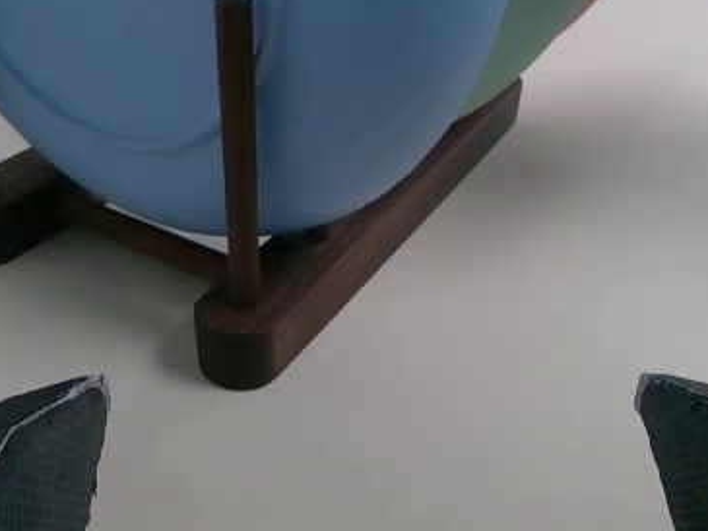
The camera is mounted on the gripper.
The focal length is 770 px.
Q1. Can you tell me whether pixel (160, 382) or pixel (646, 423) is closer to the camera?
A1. pixel (646, 423)

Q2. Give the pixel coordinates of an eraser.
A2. not found

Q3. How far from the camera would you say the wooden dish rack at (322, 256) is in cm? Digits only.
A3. 22.6

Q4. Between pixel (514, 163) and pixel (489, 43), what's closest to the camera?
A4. pixel (489, 43)

